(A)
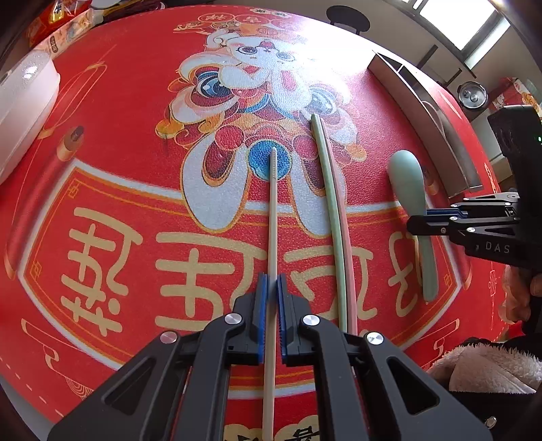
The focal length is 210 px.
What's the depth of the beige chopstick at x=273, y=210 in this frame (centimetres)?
14.6 cm.
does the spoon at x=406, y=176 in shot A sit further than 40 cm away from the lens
No.
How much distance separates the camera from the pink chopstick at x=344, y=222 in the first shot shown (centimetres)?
15.0 cm.
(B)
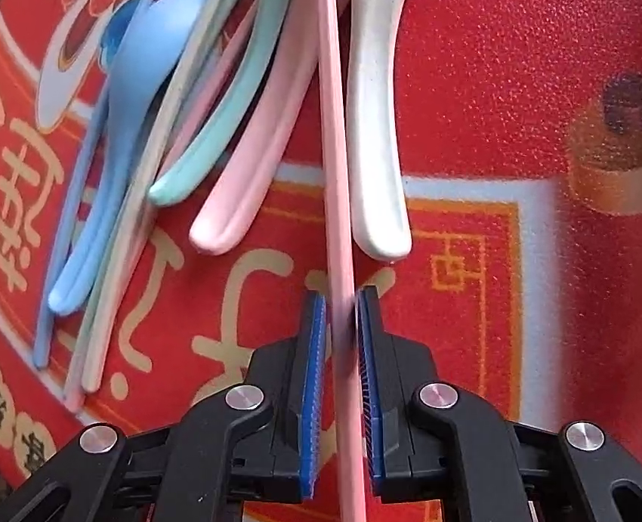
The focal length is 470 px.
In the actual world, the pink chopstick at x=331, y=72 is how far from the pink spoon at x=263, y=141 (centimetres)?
3.4 cm.
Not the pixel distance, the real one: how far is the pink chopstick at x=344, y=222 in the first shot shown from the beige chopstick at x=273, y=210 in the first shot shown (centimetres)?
5.4 cm.
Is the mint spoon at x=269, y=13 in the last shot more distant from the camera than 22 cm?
No.
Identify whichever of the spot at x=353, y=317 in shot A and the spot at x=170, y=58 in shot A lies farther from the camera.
The spot at x=170, y=58 in shot A.
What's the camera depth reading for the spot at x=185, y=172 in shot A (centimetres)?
14.2 cm.
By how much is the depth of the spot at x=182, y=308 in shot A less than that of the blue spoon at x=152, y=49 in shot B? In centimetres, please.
4.1 cm.
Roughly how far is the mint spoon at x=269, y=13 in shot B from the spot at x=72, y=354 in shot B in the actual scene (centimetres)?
16.6 cm.
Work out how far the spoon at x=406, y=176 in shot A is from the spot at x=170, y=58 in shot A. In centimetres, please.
30.4 cm.
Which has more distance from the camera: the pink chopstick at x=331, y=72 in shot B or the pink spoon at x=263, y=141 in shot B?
The pink spoon.
